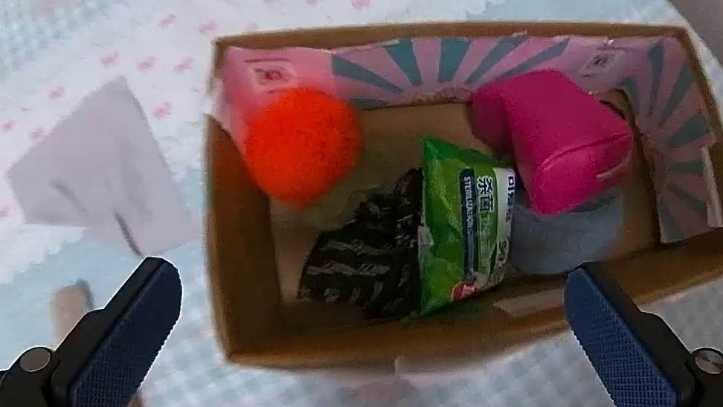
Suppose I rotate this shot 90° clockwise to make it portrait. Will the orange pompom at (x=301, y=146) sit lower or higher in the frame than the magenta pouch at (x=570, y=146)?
Higher
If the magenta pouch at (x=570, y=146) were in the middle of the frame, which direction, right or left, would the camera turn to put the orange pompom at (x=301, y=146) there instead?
Left
